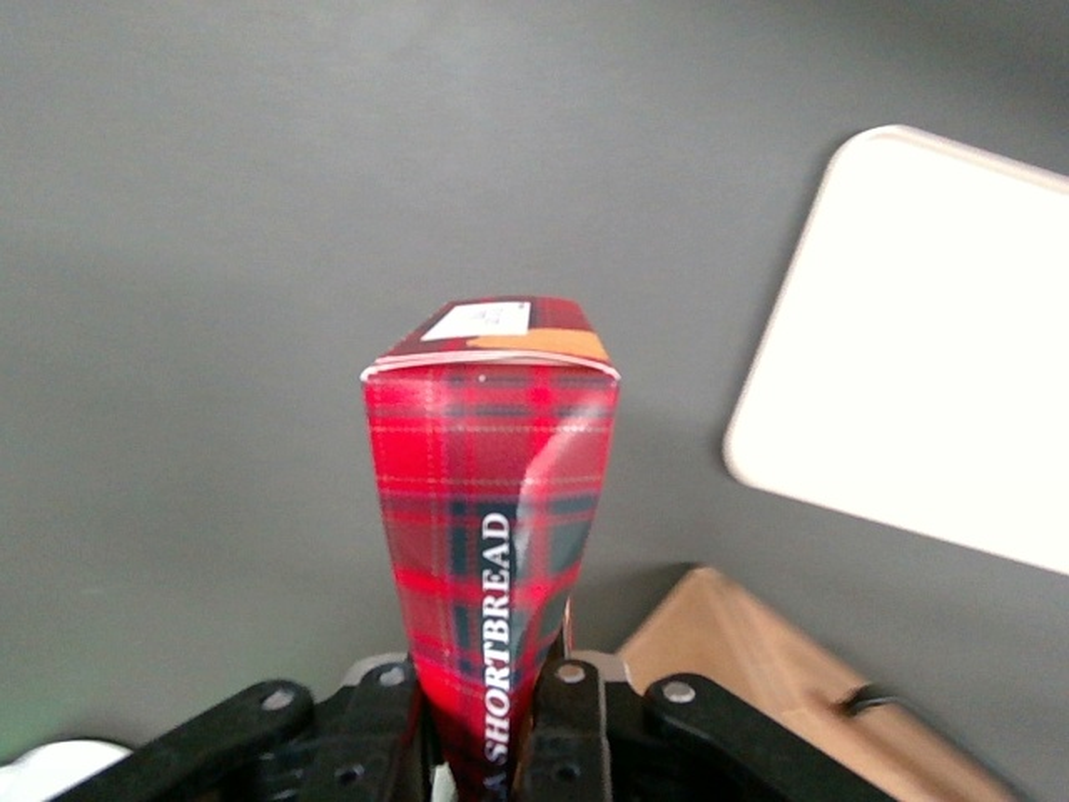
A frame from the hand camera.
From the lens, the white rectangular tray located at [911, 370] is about 47.9 centimeters away.
